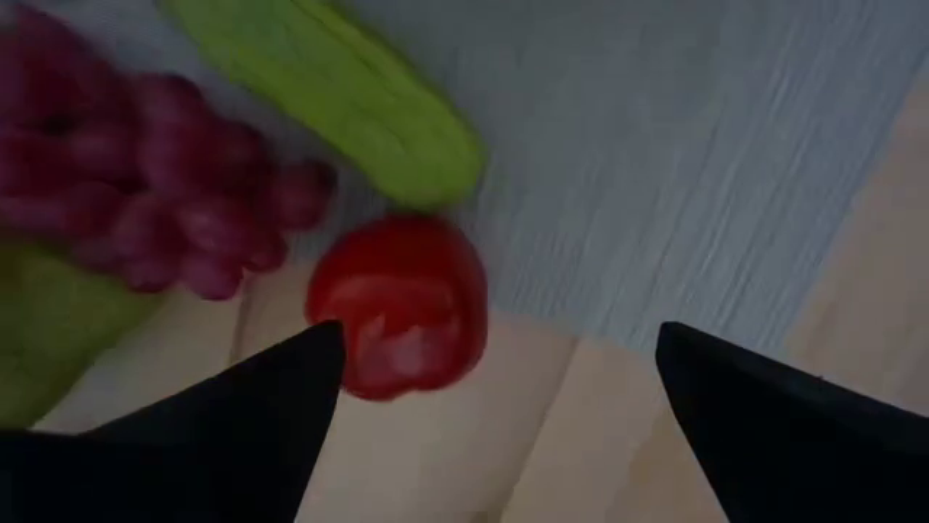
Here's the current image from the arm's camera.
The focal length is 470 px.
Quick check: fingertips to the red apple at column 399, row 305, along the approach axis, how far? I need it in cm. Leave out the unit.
4
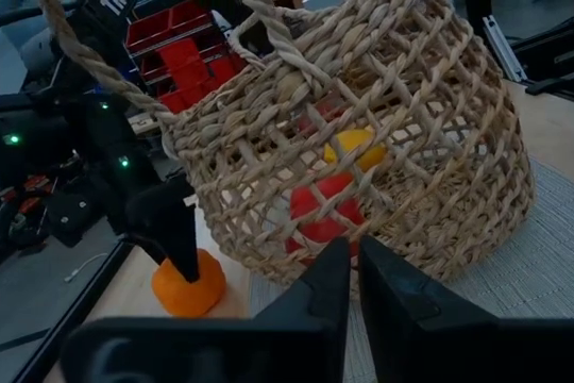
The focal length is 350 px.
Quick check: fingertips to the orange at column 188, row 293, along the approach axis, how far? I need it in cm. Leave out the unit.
20
